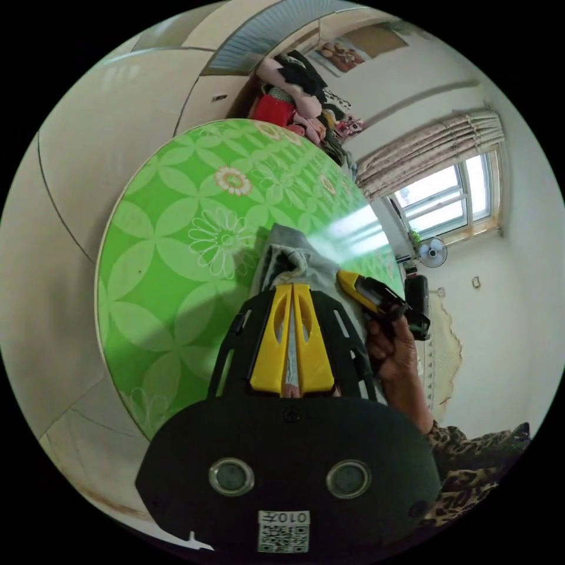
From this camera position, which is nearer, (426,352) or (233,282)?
(233,282)

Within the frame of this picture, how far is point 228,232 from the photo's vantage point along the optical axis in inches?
7.85

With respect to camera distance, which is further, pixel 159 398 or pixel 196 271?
pixel 196 271

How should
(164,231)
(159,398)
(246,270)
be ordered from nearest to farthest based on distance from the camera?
1. (159,398)
2. (164,231)
3. (246,270)

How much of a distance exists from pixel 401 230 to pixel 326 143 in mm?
1928

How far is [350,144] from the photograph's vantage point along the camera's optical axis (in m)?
1.36

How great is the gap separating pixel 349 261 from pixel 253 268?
0.28m

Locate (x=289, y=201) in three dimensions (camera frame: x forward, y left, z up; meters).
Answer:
(0.302, -0.011, 0.170)

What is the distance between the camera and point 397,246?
8.214ft

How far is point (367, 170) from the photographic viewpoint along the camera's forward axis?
1497 millimetres

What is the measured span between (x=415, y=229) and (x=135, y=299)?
362.6cm

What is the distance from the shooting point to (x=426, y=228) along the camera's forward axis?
2326 mm

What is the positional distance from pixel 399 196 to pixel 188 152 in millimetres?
3064

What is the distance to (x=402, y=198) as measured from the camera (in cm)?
209.9

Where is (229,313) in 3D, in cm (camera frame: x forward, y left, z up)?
(17.7, 6.1, -2.8)

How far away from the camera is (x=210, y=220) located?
0.614 feet

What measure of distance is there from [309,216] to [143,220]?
29.8cm

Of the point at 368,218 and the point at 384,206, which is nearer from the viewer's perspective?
the point at 368,218

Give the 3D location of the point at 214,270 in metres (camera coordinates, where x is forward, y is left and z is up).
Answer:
(0.177, 0.079, 0.020)

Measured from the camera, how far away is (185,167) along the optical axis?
6.81 inches

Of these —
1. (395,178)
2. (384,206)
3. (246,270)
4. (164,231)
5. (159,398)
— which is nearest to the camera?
(159,398)

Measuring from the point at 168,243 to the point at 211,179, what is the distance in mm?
124

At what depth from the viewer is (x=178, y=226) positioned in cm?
15.8
